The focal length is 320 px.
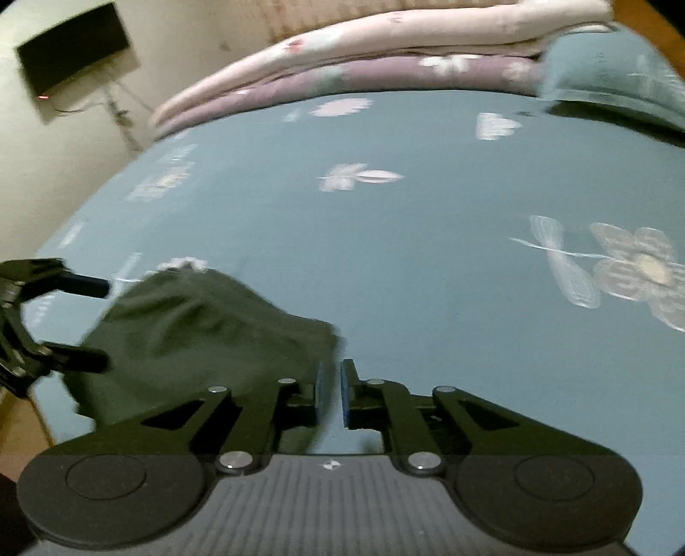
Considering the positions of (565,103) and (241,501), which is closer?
(241,501)

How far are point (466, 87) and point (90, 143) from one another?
1968 millimetres

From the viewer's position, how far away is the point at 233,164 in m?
0.623

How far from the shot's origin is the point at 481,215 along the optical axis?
1.059ft

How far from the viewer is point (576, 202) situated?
29.5 centimetres

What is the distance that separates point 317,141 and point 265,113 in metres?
0.437

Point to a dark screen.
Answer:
(73, 47)

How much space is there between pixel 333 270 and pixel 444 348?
141mm

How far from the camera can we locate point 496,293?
10.10 inches

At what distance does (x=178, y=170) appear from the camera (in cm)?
73.5

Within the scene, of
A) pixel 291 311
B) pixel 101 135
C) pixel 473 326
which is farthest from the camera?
pixel 101 135

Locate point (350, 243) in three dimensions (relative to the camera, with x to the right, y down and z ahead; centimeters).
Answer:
(1.6, -5.5, 34.9)

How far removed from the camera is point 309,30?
5.978ft

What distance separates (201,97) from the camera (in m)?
1.055

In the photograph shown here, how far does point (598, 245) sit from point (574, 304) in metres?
0.094

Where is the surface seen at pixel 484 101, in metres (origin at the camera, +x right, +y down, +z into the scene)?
(0.325, -0.422, 0.553)

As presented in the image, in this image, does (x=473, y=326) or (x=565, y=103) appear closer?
(x=473, y=326)

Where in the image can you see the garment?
[193,334]

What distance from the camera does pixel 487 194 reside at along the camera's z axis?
34.4cm
